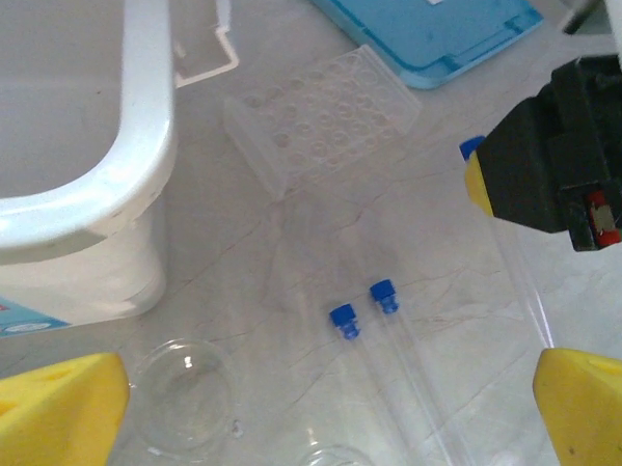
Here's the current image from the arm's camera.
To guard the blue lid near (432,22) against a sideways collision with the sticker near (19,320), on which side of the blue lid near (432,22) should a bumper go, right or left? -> Left
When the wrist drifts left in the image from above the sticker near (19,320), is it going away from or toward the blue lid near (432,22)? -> Away from
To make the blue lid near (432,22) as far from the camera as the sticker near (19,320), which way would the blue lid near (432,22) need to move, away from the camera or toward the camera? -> Toward the camera
